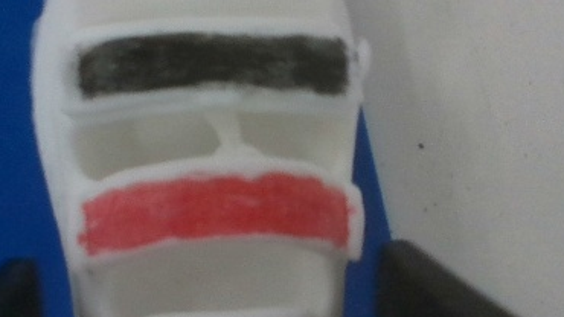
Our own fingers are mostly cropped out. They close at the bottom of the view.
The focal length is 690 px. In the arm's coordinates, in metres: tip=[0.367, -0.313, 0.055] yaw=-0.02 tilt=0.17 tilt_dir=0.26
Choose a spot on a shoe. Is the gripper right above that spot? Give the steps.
Shoe: pixel (203, 157)
Going straight down, the gripper lands at: (217, 306)
Offset right in the picture ≈ -0.002 m
Offset up in the picture ≈ 0.029 m
Picture right, in the arm's axes = (cos(yaw), sin(yaw)) = (cos(-0.02), sin(-0.02)) = (1.000, -0.020)
Picture up, in the arm's axes = (-sin(yaw), cos(yaw)) = (0.020, 1.000)
Move = offset right * picture right + offset up * picture up = -0.002 * (1.000, -0.020) + 0.029 * (0.020, 1.000) = (-0.001, 0.029) m
New position = tip + move = (0.367, -0.313) + (-0.001, 0.029) = (0.366, -0.284) m
Length of the move = sqrt((-0.001)^2 + 0.029^2) = 0.029 m
Lined up (within 0.02 m)? 0.029 >= 0.02, so no
